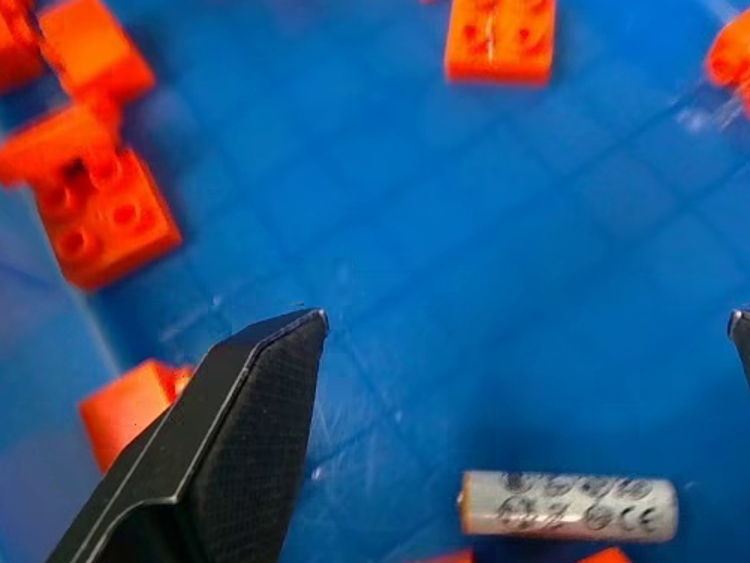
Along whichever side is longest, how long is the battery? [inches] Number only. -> 2
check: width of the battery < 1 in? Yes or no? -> yes
